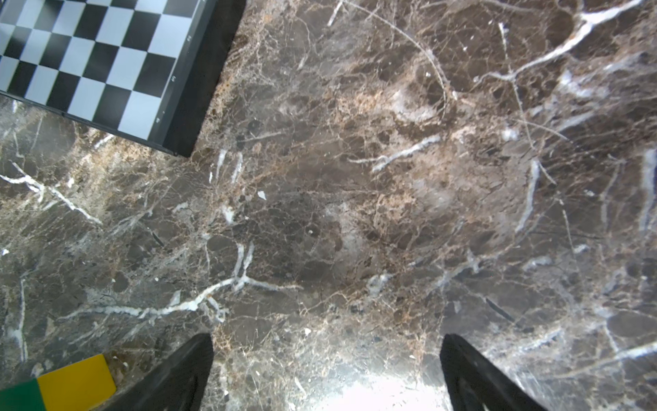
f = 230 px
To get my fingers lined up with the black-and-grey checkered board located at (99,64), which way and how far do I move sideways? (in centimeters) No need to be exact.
Left: 20cm.
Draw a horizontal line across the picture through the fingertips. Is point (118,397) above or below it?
Below.
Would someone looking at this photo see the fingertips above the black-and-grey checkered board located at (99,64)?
No.
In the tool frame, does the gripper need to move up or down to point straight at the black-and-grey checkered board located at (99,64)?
Up.
